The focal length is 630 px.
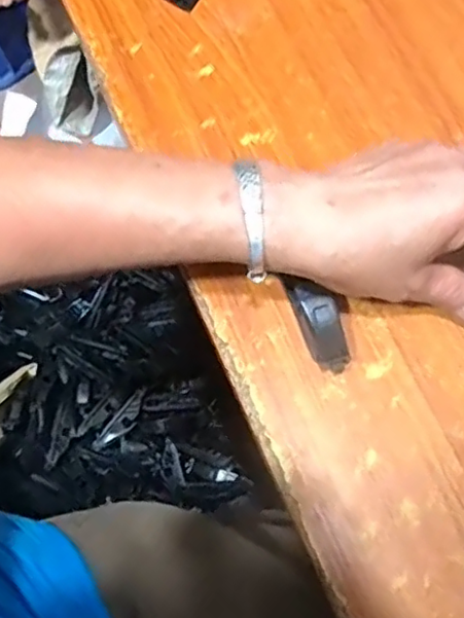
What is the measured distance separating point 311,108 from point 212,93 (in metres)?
0.06

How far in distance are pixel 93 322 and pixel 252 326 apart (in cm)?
41.1

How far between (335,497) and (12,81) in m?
1.08

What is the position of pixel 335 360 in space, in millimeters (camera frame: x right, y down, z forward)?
(55, 27, 335)

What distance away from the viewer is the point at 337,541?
310mm

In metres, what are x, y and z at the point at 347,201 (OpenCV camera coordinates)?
(0.052, -0.049, 0.289)

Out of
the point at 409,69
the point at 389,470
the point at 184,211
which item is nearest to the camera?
the point at 184,211

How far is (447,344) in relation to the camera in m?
0.34

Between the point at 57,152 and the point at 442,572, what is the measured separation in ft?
0.89

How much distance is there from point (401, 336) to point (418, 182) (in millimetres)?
92

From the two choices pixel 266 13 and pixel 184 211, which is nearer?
pixel 184 211

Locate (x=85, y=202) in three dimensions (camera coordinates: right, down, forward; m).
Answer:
(-0.065, -0.048, 0.285)

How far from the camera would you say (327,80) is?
1.326 feet

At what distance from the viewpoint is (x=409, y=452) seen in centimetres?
32.4

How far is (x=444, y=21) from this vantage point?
412 mm

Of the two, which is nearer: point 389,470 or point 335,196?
point 335,196

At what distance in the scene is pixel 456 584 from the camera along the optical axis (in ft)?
0.99

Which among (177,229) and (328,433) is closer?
(177,229)

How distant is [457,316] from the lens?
0.33m

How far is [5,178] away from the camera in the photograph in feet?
0.93

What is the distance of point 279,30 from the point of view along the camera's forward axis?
417 mm

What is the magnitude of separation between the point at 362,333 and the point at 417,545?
0.11 meters

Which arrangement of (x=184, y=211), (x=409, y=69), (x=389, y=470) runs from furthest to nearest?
(x=409, y=69) → (x=389, y=470) → (x=184, y=211)
